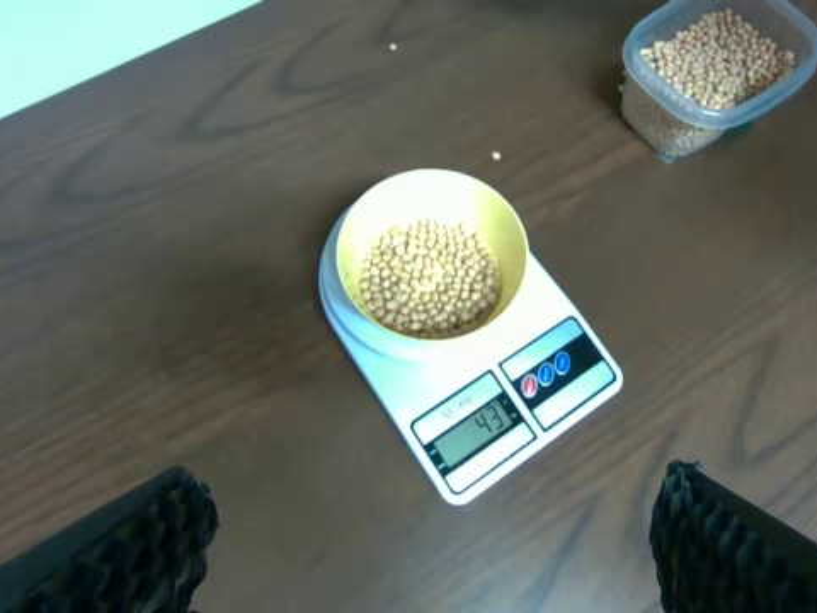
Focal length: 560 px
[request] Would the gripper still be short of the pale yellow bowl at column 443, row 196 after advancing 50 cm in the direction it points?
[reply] no
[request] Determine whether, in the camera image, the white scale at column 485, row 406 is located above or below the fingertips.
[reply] above
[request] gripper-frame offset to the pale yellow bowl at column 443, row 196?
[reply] right 0.3 cm, down 2.7 cm, forward 30.5 cm
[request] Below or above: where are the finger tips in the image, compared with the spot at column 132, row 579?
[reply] above
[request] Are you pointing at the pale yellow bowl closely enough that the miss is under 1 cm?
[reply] no
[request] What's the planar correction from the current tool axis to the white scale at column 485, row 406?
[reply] right 3.2 cm, down 15.2 cm
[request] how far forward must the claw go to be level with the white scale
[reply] 23.7 cm
